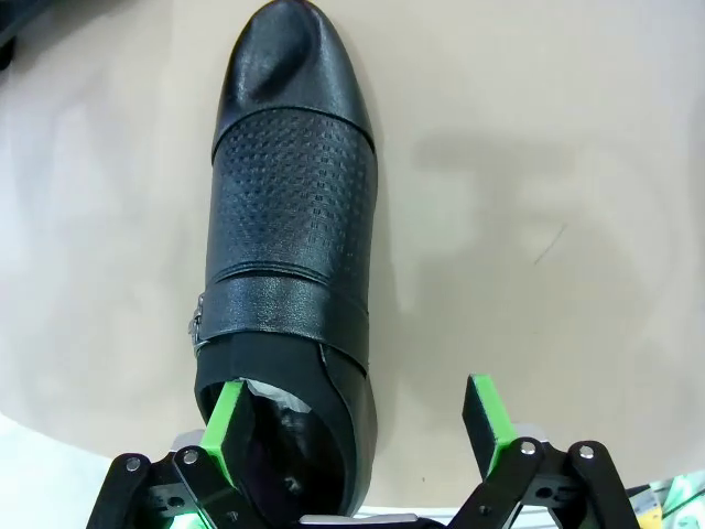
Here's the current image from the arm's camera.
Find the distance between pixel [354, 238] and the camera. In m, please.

0.166

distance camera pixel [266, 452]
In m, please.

0.136

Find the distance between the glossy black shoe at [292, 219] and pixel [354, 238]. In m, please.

0.027

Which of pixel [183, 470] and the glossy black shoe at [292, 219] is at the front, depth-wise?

pixel [183, 470]

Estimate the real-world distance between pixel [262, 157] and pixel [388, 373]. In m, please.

0.139

